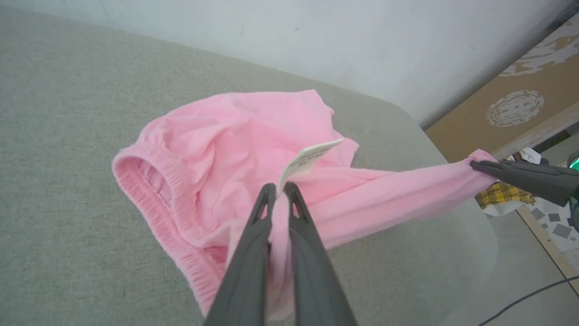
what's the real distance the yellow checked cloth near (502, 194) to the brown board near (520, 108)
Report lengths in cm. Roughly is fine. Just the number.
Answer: 65
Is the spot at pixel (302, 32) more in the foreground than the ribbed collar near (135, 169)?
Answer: No.
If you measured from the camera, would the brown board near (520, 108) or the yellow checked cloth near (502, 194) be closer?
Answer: brown board
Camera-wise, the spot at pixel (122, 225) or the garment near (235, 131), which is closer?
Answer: spot at pixel (122, 225)
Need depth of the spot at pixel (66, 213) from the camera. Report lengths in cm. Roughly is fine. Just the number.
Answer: 15
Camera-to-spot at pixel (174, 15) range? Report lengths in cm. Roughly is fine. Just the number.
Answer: 44
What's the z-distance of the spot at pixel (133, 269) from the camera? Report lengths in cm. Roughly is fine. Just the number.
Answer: 16
